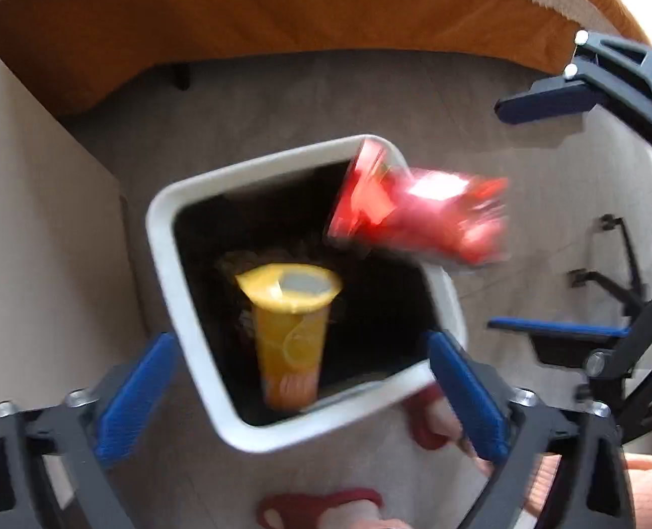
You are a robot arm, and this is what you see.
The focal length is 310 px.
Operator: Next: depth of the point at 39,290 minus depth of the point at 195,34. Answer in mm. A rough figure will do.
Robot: -166 millimeters
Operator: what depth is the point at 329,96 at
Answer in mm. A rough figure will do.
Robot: 560 millimeters
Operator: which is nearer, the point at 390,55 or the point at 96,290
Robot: the point at 96,290
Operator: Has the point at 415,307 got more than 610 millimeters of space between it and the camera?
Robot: no
